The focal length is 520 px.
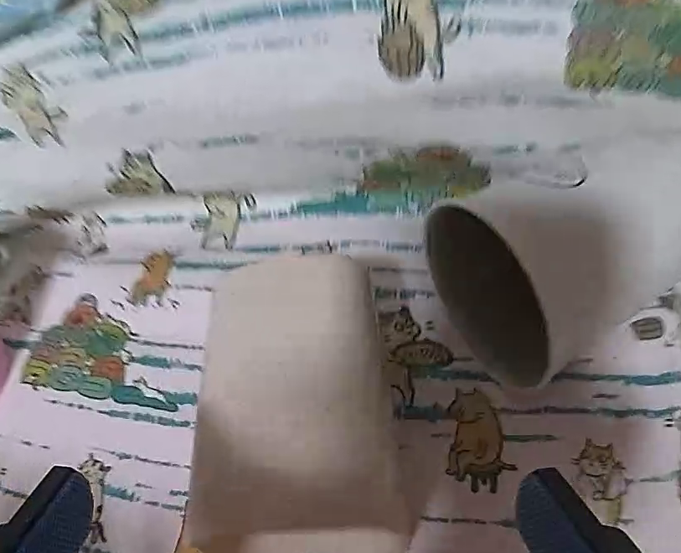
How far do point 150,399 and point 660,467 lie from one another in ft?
0.773

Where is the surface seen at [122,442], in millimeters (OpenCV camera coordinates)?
(-103, 78, 219)

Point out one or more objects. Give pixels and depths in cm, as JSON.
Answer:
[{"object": "beige cup", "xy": [296, 418], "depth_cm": 14.5}, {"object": "white cup", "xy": [556, 277], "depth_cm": 15.8}]

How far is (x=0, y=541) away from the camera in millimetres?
67

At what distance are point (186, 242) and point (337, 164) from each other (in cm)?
10.6

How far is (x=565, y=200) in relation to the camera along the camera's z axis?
171 mm

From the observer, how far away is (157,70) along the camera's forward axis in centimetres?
21.3

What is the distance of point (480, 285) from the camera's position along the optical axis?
0.231 m

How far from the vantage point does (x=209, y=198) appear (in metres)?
0.299

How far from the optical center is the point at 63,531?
0.083m

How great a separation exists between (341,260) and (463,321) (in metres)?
0.073

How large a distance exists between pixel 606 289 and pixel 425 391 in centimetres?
9.0

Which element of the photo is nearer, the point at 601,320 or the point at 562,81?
the point at 601,320

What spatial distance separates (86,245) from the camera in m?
0.310

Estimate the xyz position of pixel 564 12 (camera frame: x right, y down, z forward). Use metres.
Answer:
(0.092, -0.108, 0.176)

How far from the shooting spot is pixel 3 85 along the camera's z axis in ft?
0.723

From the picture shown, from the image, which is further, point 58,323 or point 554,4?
point 58,323
